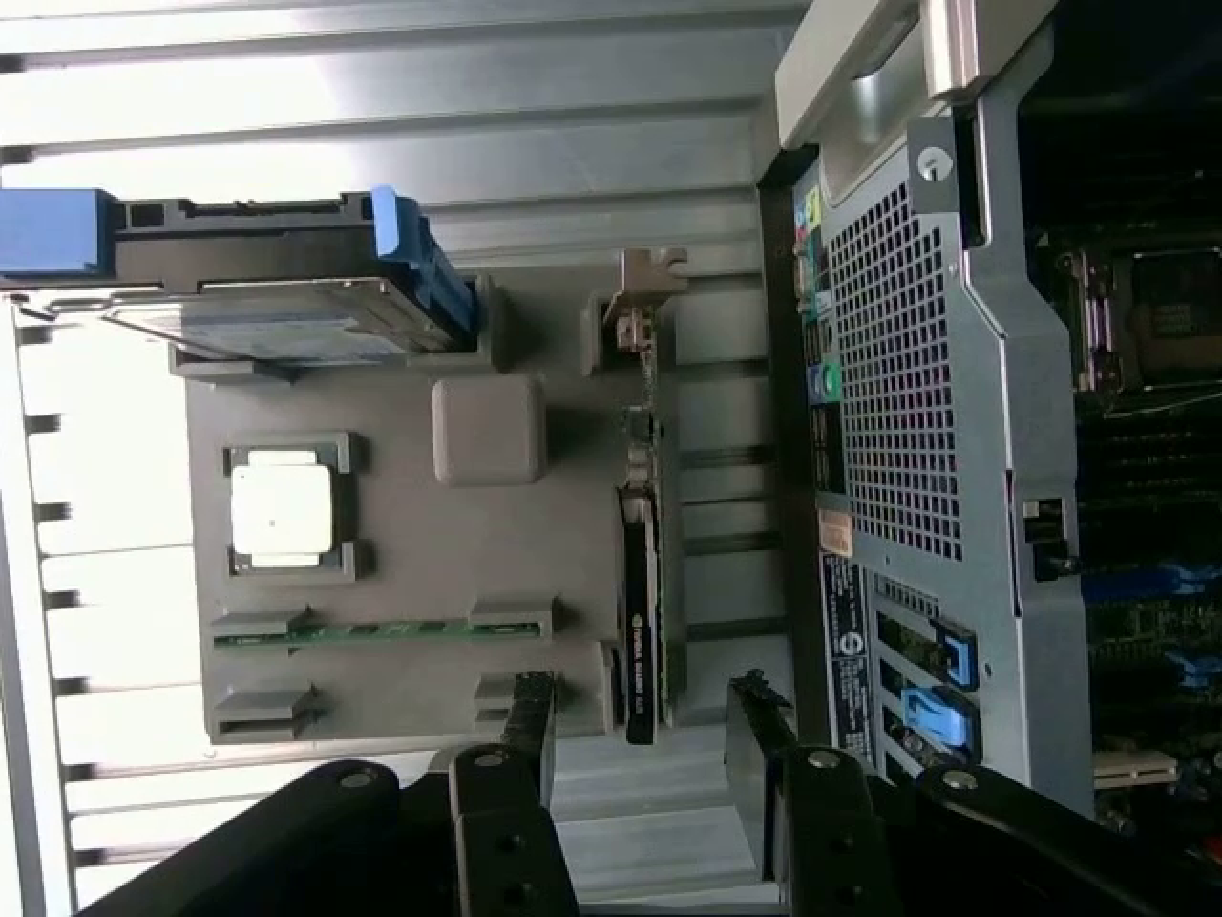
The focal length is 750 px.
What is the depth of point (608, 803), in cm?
34.8
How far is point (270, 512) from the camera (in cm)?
31.7
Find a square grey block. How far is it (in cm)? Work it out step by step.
Position in the image: (489, 430)
Endpoints: (434, 432), (545, 428)
Apparent span = sqrt((545 - 434)^2 + (432 - 428)^2) = 111 px
Actual span: about 2.9 cm
Distance = focal length * actual span / apparent span = 750 * 2.9 / 111 = 19.6 cm
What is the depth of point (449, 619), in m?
0.333
